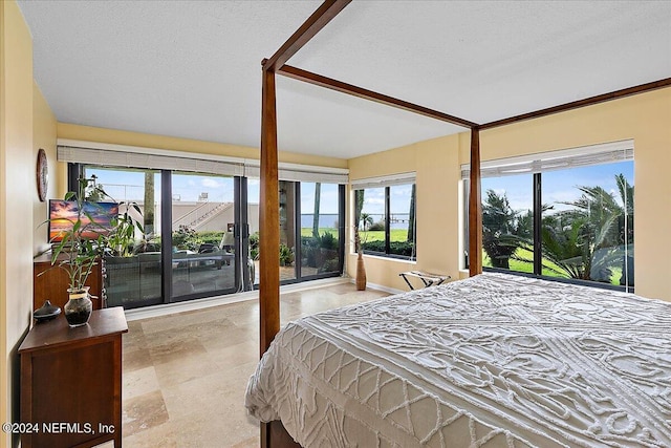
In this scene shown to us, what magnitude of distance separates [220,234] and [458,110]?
3.64 metres

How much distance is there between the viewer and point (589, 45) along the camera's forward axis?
6.54 feet

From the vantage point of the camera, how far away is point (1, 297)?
4.48 ft

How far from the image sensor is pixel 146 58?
2164 millimetres

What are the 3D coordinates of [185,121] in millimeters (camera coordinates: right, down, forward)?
(-1718, -1173, 3574)

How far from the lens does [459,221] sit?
4211mm

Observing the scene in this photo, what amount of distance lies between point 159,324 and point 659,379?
4.26 metres

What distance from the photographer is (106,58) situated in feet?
7.09

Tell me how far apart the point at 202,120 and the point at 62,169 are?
1.71m

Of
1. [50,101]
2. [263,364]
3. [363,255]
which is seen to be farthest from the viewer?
[363,255]

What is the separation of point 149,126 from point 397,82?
118 inches

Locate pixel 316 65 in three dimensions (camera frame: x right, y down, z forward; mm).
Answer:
(-143, -1171, 2314)

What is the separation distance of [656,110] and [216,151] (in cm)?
491

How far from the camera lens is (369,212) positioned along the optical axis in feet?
18.9

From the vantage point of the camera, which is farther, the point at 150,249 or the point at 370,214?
the point at 370,214

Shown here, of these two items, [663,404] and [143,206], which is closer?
[663,404]

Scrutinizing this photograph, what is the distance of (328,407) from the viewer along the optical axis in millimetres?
1180

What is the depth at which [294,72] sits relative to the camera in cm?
175

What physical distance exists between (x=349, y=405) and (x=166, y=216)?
4053 mm

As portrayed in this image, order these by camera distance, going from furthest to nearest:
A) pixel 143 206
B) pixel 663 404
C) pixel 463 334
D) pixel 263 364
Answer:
1. pixel 143 206
2. pixel 263 364
3. pixel 463 334
4. pixel 663 404

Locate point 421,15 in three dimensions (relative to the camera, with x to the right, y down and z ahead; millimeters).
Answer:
(473, -1140, 1710)

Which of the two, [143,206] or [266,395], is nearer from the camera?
[266,395]

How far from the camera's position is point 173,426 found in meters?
1.95
